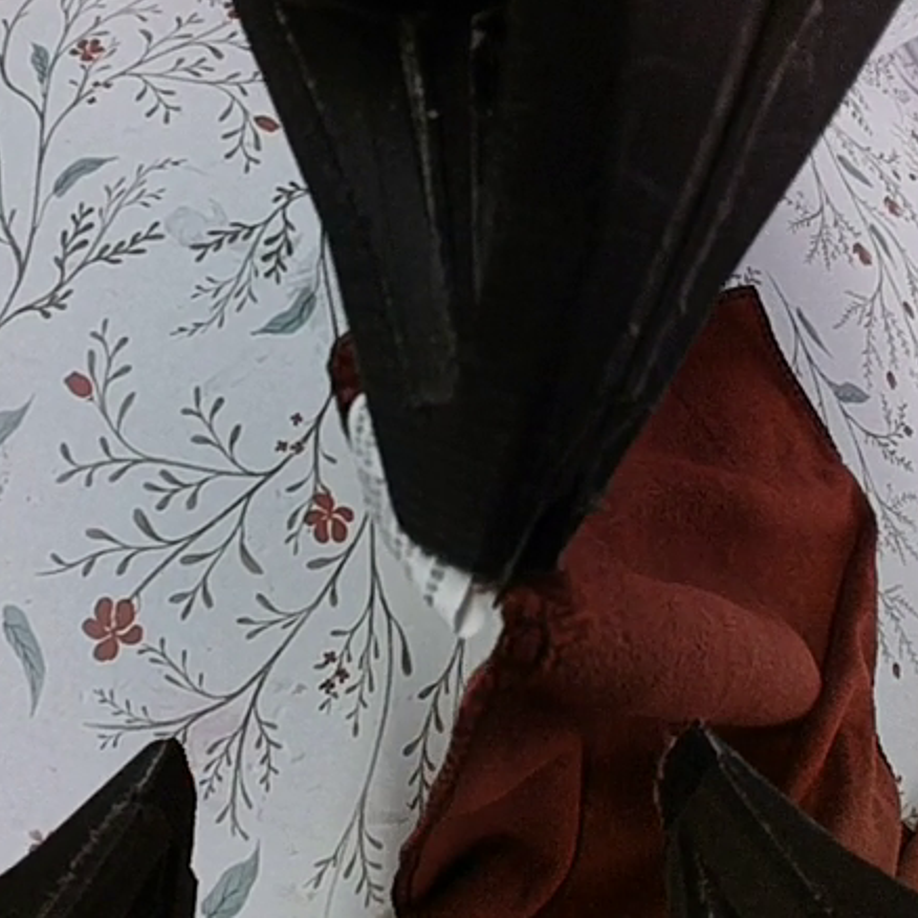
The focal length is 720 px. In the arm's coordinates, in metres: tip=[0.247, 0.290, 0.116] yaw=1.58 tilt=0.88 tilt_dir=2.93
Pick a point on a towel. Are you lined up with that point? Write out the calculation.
Towel: at (516, 828)
Where the gripper would land if it went straight down: (335, 742)
Offset right in the image ≈ 0.049 m
Offset up in the image ≈ -0.027 m
Image right, in the arm's axes = (cos(yaw), sin(yaw)) = (cos(1.58), sin(1.58)) = (-0.009, 1.000)
Image up, in the arm's axes = (-sin(yaw), cos(yaw)) = (-1.000, -0.009)
Move = offset right · image right + offset up · image up = 0.049 · (-0.009, 1.000) + (-0.027) · (-1.000, -0.009) = (0.027, 0.049) m
New position = tip + move = (0.247, 0.290) + (0.027, 0.049) = (0.274, 0.339) m
Length of the move = √(0.027² + 0.049²) = 0.056 m
Lined up (within 0.02 m)? 0.056 ≥ 0.02, so no
